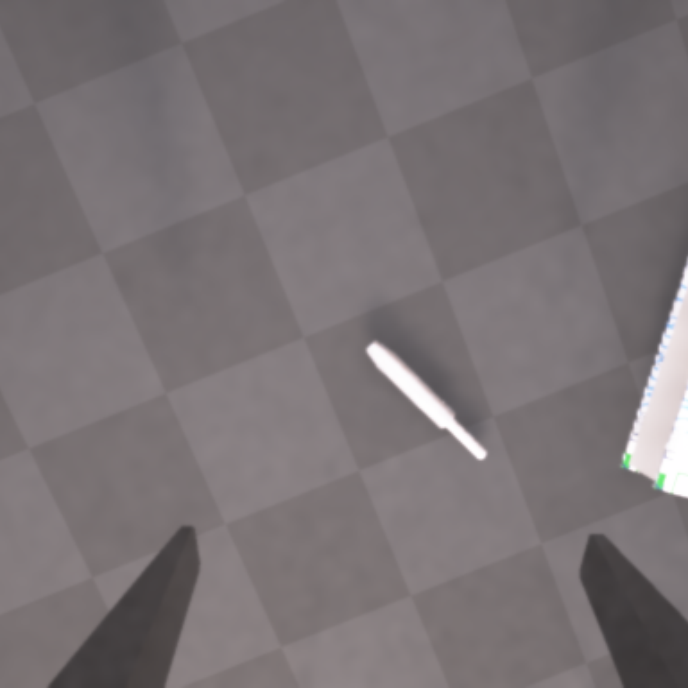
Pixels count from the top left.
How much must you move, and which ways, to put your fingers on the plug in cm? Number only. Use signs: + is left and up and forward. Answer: [-1.2, 2.2, 4.4]
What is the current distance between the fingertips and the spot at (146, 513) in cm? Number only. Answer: 9.0
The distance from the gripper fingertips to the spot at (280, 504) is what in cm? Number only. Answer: 5.3
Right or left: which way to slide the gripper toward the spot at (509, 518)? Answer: right
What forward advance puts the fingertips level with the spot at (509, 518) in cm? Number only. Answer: 3.7
